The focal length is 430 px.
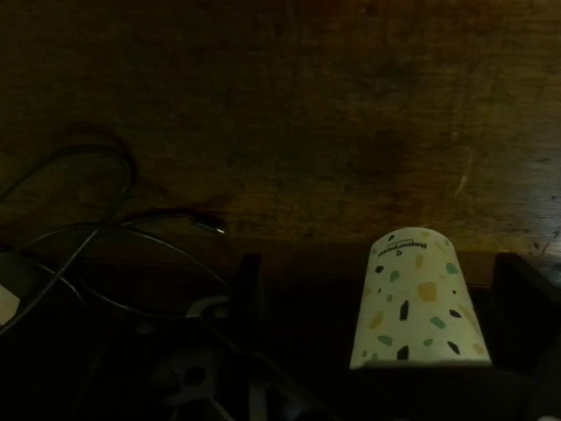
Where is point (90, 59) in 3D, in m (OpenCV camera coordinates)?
(-0.107, -0.085, 0.248)

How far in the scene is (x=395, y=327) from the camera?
0.233 metres

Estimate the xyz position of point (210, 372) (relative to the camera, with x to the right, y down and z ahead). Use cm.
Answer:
(-1.9, 4.3, 11.6)

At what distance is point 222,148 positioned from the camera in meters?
0.278

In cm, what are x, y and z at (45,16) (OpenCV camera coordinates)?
(-12.4, -10.2, 23.3)

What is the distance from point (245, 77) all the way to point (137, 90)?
6.8cm

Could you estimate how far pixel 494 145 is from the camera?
9.51 inches

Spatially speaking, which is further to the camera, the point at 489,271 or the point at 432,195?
the point at 489,271

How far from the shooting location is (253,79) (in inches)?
9.40

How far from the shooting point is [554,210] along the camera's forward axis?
0.266 metres

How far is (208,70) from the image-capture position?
24.0 cm

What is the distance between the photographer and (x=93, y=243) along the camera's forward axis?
0.375 meters

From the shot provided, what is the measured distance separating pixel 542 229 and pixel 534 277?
0.175 metres

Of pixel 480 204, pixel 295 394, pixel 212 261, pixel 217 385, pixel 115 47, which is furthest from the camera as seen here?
pixel 212 261

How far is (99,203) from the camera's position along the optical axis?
0.339 metres

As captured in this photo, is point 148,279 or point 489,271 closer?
point 489,271

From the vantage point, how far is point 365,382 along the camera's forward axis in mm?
79

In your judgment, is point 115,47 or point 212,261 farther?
point 212,261

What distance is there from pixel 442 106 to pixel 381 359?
0.139m

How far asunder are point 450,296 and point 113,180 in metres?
0.242

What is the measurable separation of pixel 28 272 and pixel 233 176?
263 millimetres

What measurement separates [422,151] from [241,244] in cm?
16.1

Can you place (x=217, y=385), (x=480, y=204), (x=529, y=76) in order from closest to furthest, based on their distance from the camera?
(x=217, y=385), (x=529, y=76), (x=480, y=204)
